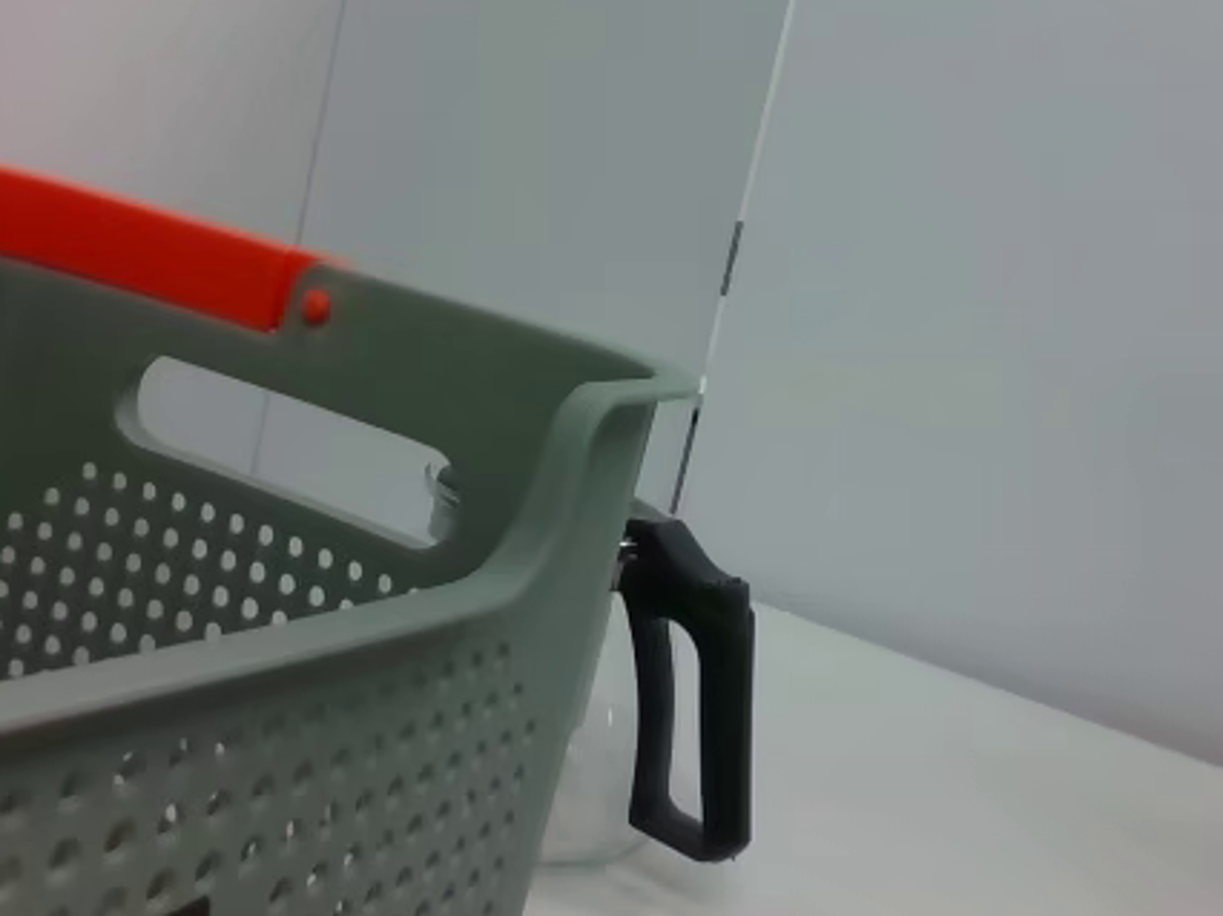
Input: Guess how far the black handle is from the lens. Use inches.
Output: 22 inches, roughly.
Input: What's the physical length of the black handle in inches?
Output: That's around 4 inches.
